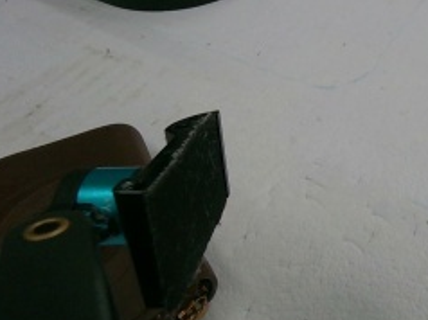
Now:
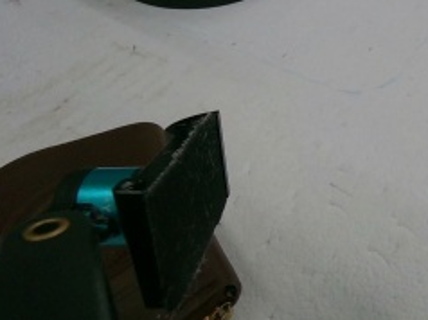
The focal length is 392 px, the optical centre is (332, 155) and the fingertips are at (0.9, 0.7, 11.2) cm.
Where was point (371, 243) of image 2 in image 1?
[346, 233]
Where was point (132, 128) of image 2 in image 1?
[106, 130]
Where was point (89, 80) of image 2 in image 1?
[62, 84]
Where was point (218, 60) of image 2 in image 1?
[192, 60]
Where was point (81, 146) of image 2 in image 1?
[54, 149]
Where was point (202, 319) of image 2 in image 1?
[178, 313]
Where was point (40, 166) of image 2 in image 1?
[12, 170]
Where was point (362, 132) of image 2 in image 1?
[336, 126]
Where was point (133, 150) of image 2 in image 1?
[108, 151]
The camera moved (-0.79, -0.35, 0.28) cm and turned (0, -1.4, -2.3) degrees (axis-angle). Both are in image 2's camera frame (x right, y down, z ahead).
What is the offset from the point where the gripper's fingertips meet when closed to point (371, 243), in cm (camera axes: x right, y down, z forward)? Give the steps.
Same point in image 1: (346, 233)
Lens distortion: small
Corrected for the turn = (346, 233) rotated by (0, 1.4, 2.3) degrees = (352, 234)
Disparity in x = 352 - 371 = -19 px
Pixels from centre = 352 - 332 = 20 px
Depth = (focal length * move right - pixels from centre * move ahead) / disparity = (392 * (-0.79) - 20 * 0.28) / (-19) = (-309.68 - 5.6) / (-19) = -315.28 / (-19) = 16.6 cm
Right of the camera = (x - centre x) * depth / focal length = (371 - 332) * 16.6 / 392 = 1.7 cm
Down from the camera = (y - centre y) * depth / focal length = (243 - 155) * 16.6 / 392 = 3.7 cm
Offset = (right, down, depth) - fingertips = (1.7, 3.7, 16.6) - (0.9, 0.7, 11.2) = (0.8, 3.0, 5.4) cm
Between the fingers? no
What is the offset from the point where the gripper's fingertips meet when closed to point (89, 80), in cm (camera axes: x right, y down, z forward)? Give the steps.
Same point in image 1: (62, 84)
Lens distortion: small
Corrected for the turn = (62, 84) rotated by (0, 1.4, 2.3) degrees = (79, 75)
Disparity in x = 79 - 89 = -10 px
Pixels from centre = 79 - 332 = -253 px
Depth = (focal length * move right - pixels from centre * move ahead) / disparity = (392 * (-0.79) - (-253) * 0.28) / (-10) = (-309.68 - (-70.84)) / (-10) = -238.84 / (-10) = 23.9 cm
Right of the camera: about -15.0 cm
Down from the camera: about -4.7 cm
Offset = (right, down, depth) - fingertips = (-15.0, -4.7, 23.9) - (0.9, 0.7, 11.2) = (-15.9, -5.4, 12.7) cm
Between the fingers? no
